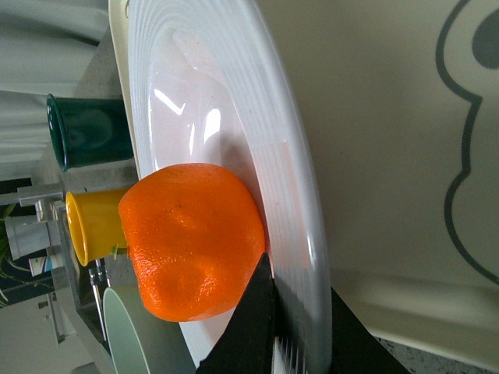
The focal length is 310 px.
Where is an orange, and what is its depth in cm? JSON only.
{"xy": [192, 227], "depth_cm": 12.2}
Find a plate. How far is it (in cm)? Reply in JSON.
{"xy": [212, 95], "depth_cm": 15.4}
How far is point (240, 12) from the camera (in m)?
0.064
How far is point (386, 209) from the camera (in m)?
0.114
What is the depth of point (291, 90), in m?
0.060
